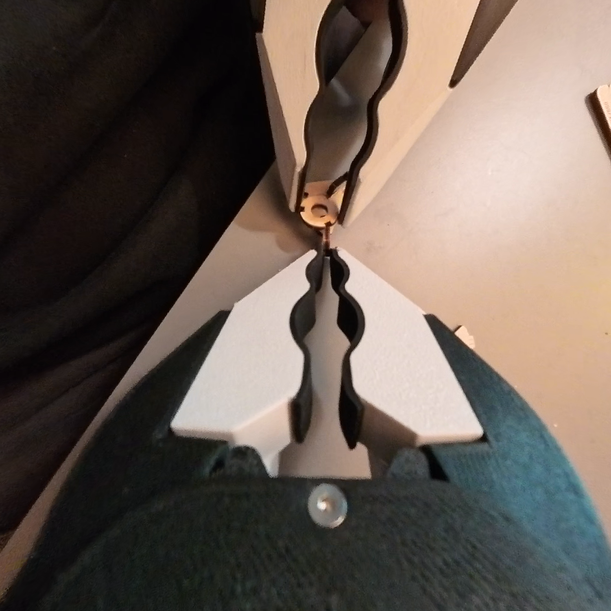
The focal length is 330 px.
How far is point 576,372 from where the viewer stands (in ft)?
0.541

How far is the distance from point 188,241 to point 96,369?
0.101m

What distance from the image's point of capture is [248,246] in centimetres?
15.4

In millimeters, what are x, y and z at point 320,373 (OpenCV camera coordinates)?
(8, 31, 156)

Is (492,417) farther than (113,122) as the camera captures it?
No

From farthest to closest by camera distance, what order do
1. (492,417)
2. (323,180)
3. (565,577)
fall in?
(323,180) → (492,417) → (565,577)

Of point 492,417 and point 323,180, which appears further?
point 323,180

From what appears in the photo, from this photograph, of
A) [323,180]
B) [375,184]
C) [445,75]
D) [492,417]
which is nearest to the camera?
[492,417]

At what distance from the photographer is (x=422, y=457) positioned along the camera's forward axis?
0.198ft

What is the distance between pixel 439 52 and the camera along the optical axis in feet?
0.325

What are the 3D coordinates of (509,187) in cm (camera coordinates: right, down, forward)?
(11.1, -6.5, 16.5)

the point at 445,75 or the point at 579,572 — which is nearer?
the point at 579,572

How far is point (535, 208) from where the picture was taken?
0.544ft

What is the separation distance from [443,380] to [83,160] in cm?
14.9

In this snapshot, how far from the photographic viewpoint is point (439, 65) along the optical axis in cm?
10.1

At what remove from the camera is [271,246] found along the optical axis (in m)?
0.155

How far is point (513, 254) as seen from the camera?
164 millimetres

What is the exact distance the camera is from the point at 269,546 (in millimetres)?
49

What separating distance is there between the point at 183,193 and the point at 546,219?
188 millimetres

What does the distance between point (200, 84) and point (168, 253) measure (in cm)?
7.8

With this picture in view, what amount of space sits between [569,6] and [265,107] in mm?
195

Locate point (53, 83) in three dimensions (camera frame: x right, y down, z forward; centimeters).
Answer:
(-8.7, -7.7, 11.3)

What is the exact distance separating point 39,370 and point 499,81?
299 mm
